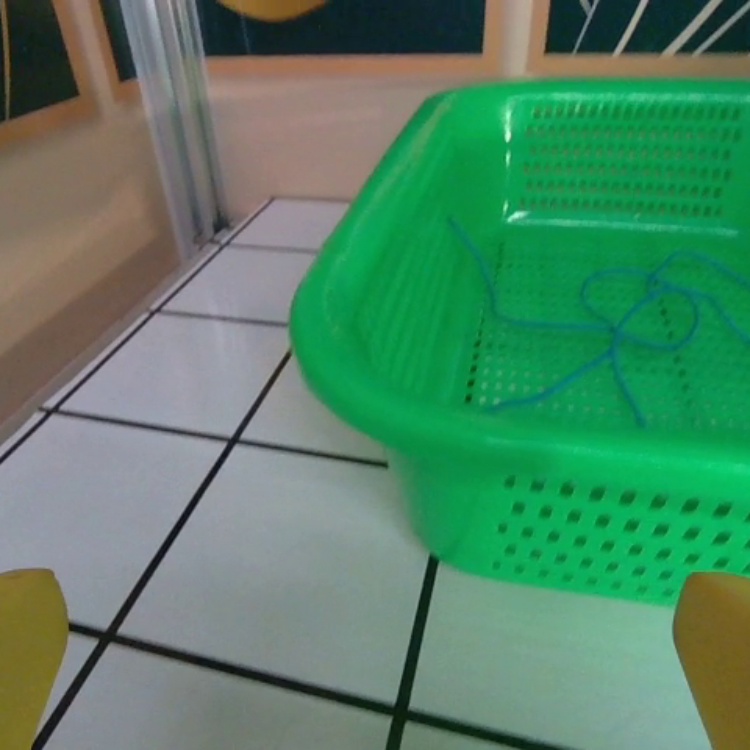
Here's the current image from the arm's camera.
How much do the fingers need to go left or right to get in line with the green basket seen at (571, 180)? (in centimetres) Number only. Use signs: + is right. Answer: 14.5
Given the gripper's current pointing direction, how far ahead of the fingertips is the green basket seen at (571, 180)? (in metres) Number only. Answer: 0.377
